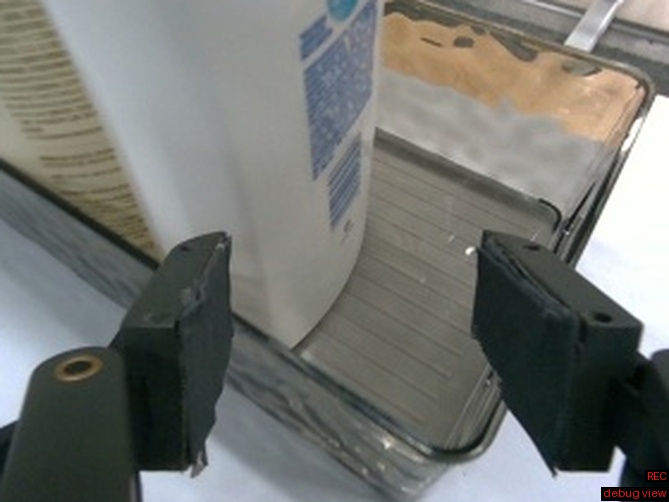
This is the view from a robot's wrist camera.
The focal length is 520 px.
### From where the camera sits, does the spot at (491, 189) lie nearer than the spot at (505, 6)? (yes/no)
yes

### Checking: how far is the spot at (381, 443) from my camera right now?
125 millimetres

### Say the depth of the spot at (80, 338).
206 millimetres

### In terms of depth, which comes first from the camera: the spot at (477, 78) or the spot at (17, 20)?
the spot at (17, 20)

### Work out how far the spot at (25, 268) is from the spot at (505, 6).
1494 millimetres

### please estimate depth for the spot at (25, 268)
224 millimetres

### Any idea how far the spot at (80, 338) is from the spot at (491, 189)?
192 millimetres

